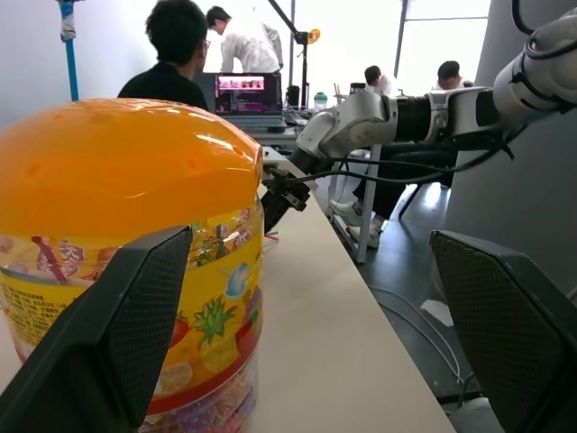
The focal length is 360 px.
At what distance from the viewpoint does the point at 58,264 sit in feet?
0.467

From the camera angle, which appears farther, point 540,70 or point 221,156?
point 540,70

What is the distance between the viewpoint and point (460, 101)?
40.2 cm

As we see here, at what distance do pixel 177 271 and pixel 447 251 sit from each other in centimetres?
7.1

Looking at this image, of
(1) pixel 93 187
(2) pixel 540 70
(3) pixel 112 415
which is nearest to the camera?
(3) pixel 112 415

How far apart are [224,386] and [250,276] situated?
0.068 meters

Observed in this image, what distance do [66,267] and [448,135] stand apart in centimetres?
40.9

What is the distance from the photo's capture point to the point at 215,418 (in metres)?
0.208

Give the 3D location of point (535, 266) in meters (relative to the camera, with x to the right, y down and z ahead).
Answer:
(0.050, 0.010, 0.070)

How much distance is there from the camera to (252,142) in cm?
18.7

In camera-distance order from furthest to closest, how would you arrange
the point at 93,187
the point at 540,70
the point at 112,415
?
the point at 540,70, the point at 93,187, the point at 112,415

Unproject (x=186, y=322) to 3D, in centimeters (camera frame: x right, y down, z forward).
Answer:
(-4.7, 4.9, 16.4)

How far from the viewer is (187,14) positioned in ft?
3.321

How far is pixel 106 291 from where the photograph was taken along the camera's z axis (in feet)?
0.207

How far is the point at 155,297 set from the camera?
7.4 cm

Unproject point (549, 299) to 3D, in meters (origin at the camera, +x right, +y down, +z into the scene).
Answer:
(0.047, 0.015, 0.063)

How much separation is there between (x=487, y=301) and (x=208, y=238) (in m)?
0.114

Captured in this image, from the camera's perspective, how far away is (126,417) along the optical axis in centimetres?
6.5

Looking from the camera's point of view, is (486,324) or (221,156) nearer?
(486,324)

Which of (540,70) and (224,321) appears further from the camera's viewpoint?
(540,70)

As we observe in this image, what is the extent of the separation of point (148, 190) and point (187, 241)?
0.167 ft

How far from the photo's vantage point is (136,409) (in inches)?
2.62
